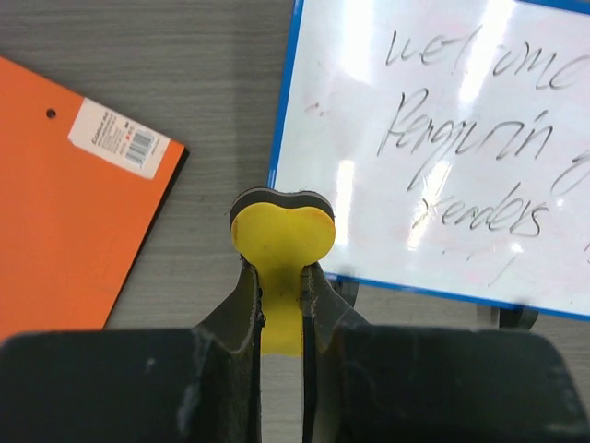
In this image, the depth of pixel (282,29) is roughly 32 centimeters.
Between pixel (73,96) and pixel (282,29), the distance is 19 centimeters.
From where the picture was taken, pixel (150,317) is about 32 centimeters away.
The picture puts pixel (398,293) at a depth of 32 centimeters.
